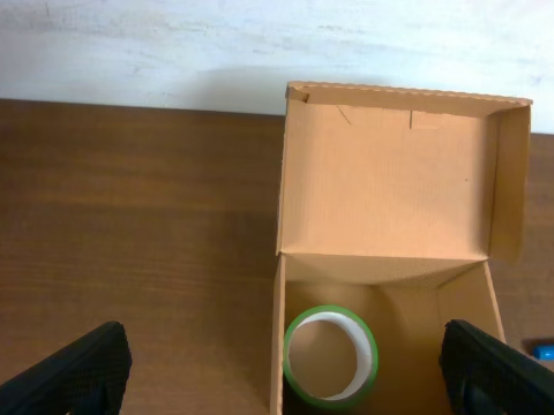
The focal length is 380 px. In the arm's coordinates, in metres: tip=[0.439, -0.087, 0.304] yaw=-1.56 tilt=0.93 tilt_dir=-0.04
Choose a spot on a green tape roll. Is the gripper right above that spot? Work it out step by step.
Green tape roll: pixel (334, 315)
Spot straight below the gripper: (263, 382)
Error right in the picture ≈ 0.066 m
Error up in the picture ≈ 0.060 m
Picture right, in the arm's axes = (cos(yaw), sin(yaw)) = (cos(-1.56), sin(-1.56)) = (0.011, -1.000)
Picture up, in the arm's axes = (-sin(yaw), cos(yaw)) = (1.000, 0.011)
Move = error right × picture right + error up × picture up = 0.066 × (0.011, -1.000) + 0.060 × (1.000, 0.011) = (0.061, -0.065) m
New position = tip + move = (0.439, -0.087) + (0.061, -0.065) = (0.500, -0.152) m
Length of the move = √(0.061² + (-0.065)²) = 0.089 m
Lined up (within 0.02 m)? 0.089 ≥ 0.02, so no
